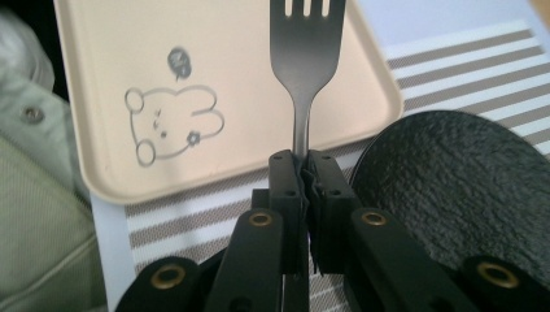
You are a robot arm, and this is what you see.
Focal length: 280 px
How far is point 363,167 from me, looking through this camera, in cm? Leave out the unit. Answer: 21.9
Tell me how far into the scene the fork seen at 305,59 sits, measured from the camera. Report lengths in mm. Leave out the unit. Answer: 99
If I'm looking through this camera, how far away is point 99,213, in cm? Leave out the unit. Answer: 20.3
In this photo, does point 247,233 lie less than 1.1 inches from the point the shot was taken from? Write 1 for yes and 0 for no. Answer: 0
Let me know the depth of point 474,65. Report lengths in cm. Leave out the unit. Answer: 29.5
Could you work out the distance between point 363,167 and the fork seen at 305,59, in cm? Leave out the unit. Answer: 14.0
